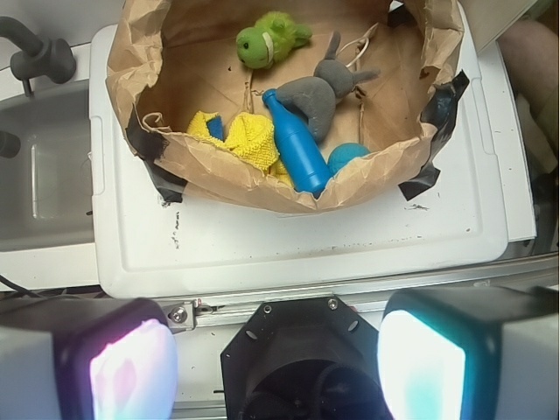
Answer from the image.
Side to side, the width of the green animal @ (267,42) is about 0.041 m.
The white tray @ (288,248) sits 0.270 m from the camera.
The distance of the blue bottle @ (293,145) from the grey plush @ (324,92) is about 0.053 m.
